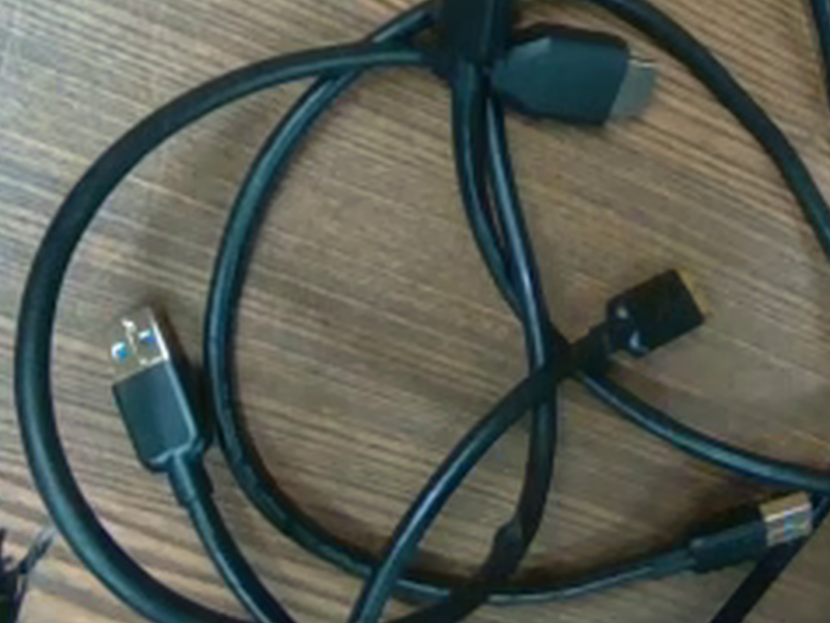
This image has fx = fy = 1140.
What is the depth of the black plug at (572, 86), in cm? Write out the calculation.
True span ≈ 2.1 cm
Edge pixels: (566, 122), (582, 28)
Span in pixels = sqrt((582 - 566)^2 + (122 - 28)^2) = 95 px
Distance from the camera = focal length * true span / span in pixels = 1140 * 2.1 / 95 = 25.2 cm
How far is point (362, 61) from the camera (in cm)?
24.1
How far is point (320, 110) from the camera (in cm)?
24.4
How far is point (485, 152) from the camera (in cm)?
25.5
